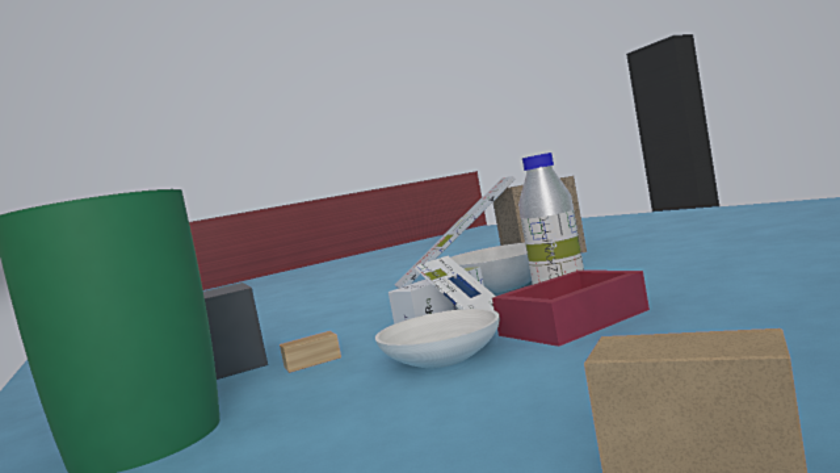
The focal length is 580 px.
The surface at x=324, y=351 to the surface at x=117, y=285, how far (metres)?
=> 0.21 metres
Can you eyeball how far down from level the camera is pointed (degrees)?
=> 4 degrees
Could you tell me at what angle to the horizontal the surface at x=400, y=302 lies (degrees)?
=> 90 degrees
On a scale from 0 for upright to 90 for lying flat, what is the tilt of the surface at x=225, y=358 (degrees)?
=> 0 degrees
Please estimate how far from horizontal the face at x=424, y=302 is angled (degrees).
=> 90 degrees
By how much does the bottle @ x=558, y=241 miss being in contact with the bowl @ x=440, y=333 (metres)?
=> 0.11 metres
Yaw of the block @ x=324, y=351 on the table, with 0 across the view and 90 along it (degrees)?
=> 23 degrees
